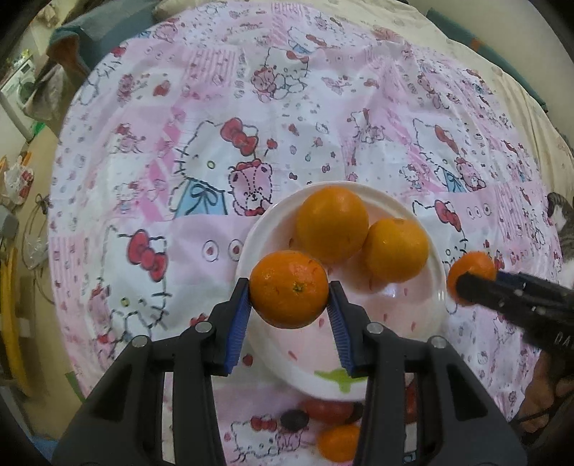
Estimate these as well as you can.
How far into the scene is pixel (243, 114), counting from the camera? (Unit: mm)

about 244 mm

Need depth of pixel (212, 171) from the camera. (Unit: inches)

about 8.1 in

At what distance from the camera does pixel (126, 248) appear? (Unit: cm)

about 15.3 cm

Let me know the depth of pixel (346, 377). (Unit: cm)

about 14.7 cm

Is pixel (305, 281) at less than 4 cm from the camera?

no

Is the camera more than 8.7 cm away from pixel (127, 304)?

yes

